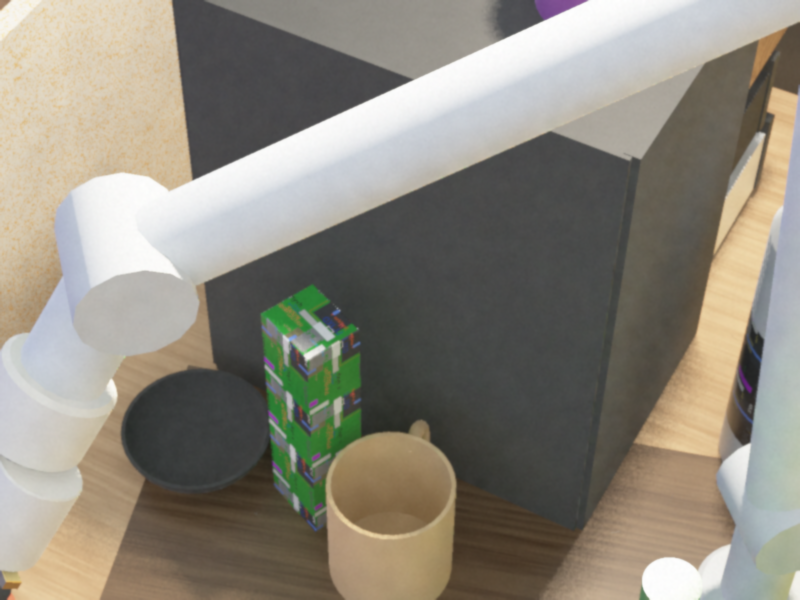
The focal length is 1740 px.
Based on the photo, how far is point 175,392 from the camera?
1.320m

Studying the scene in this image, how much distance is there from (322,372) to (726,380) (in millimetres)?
379

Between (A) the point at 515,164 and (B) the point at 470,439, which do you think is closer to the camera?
(A) the point at 515,164

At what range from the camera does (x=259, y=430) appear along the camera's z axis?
129.8 centimetres

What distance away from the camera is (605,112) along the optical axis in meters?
1.006

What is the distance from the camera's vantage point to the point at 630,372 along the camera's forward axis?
119.5 cm

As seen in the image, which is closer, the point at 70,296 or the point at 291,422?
the point at 70,296

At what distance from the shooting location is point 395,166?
0.797 metres

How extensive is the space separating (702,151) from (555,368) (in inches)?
6.69

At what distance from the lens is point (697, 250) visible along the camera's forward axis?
1.249m

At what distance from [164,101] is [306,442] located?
518mm

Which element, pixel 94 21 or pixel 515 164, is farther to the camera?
pixel 94 21

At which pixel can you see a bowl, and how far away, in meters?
(196, 430), 1.314 meters

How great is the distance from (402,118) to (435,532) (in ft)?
1.424

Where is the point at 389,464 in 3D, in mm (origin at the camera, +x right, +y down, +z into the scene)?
(-7, 115, 1222)

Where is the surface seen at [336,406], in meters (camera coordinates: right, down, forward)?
(-0.043, 0.071, 1.168)

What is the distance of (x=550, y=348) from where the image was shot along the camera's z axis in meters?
1.131

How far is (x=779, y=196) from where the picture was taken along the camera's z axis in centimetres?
148.8
